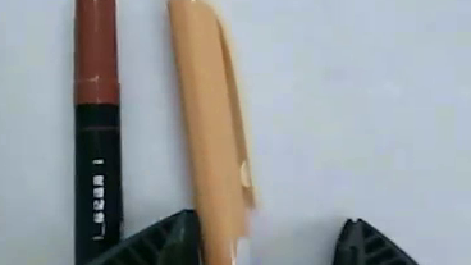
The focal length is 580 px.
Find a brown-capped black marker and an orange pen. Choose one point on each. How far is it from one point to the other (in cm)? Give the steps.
Brown-capped black marker: at (96, 136), depth ≈ 14.0 cm
Orange pen: at (215, 160), depth ≈ 14.0 cm
Gap in the image plane ≈ 3.0 cm
Depth gap = 14.0 − 14.0 = 0.0 cm
Distance = √(gap in the image plane² + depth gap²) = √(3.0² + 0.0²) = 3.0 cm
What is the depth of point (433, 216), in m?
0.148
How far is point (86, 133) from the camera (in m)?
0.140
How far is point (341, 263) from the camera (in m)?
0.120
